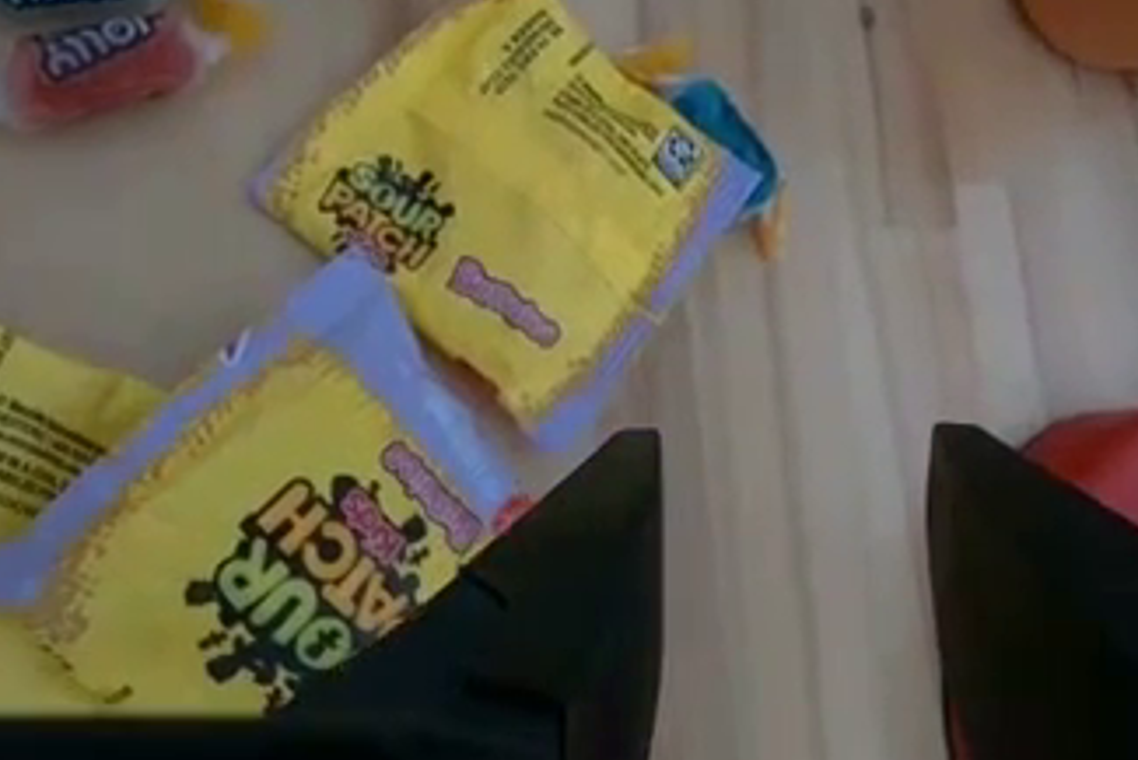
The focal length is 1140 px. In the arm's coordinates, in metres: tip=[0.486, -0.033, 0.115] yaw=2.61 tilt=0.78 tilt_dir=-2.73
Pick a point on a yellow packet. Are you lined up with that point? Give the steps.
Yellow packet: pixel (281, 516)
Going straight down, the gripper lands at: (409, 512)
Gap right in the picture: about -0.022 m
Gap up in the picture: about -0.002 m
Picture right, in the arm's axes = (cos(yaw), sin(yaw)) = (cos(2.61), sin(2.61)) = (-0.862, 0.507)
Picture up, in the arm's axes = (-sin(yaw), cos(yaw)) = (-0.507, -0.862)
Move = gap right * picture right + gap up * picture up = -0.022 * (-0.862, 0.507) + (-0.002) * (-0.507, -0.862) = (0.020, -0.009) m
Goal = tip + move = (0.486, -0.033) + (0.020, -0.009) = (0.506, -0.042) m
Distance to move = sqrt(0.020^2 + (-0.009)^2) = 0.022 m
Lined up (within 0.02 m)? 0.022 >= 0.02, so no
